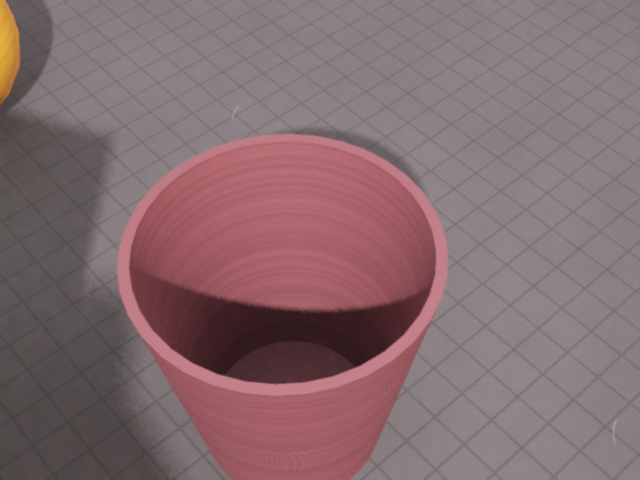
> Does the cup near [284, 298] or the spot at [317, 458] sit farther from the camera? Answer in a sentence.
That would be the cup near [284, 298].
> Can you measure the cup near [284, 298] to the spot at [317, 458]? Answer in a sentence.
I'd say 6.6 cm.
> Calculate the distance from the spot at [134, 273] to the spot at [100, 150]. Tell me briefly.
~16.2 cm
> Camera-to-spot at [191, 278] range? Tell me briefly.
Around 27.1 cm.
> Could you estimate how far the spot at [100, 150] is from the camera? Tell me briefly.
38.1 cm.
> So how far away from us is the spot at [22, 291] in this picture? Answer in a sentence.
It's about 33.5 cm away.
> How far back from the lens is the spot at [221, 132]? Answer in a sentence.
The depth is 38.7 cm.
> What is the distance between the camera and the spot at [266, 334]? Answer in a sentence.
I'd estimate 31.1 cm.
